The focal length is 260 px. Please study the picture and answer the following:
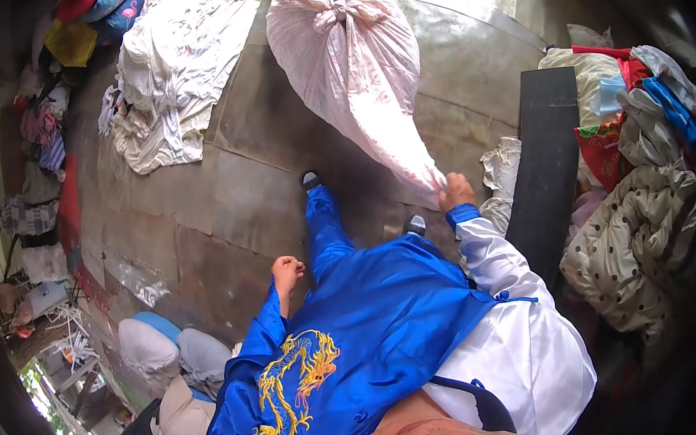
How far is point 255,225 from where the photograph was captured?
150.4 centimetres

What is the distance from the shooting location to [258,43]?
119.6cm

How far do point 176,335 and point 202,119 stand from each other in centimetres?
178.5

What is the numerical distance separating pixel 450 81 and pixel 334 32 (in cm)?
69.5

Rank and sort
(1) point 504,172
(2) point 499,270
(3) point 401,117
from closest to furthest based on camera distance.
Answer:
(2) point 499,270 → (3) point 401,117 → (1) point 504,172

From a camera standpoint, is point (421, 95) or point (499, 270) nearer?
point (499, 270)

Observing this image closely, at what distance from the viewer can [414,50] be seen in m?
1.007

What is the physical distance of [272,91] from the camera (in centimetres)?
128.2

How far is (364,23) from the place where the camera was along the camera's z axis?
85.9 centimetres

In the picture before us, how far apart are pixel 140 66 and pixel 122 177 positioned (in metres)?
0.941

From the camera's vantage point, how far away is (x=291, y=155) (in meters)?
1.380

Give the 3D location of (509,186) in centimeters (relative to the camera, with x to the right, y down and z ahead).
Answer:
(87.5, -14.9, 119.3)

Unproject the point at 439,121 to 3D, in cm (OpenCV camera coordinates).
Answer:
(48.3, -48.9, 122.6)

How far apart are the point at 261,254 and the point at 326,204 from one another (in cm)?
60.2

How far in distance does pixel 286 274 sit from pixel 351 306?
14.48 inches

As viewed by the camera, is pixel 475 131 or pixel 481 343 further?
pixel 475 131

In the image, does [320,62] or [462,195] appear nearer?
[462,195]

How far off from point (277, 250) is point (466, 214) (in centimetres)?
124.7

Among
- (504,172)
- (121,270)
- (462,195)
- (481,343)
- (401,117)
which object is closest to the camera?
(481,343)

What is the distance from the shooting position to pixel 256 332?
51.0cm

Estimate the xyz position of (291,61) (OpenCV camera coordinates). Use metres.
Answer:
(-0.252, -0.722, 1.030)

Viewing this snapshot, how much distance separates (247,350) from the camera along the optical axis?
466mm

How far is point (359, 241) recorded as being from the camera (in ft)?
4.931
